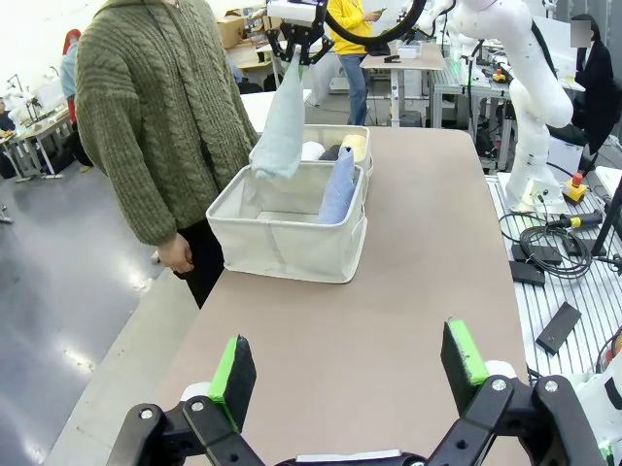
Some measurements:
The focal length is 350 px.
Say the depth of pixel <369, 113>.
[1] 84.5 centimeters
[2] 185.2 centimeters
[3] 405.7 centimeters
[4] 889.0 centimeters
[3]
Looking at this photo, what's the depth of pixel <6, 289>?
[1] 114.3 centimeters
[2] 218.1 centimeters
[2]
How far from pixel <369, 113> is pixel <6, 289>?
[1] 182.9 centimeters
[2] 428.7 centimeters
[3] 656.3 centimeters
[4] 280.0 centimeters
[2]
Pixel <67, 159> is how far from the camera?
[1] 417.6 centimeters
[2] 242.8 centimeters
[1]
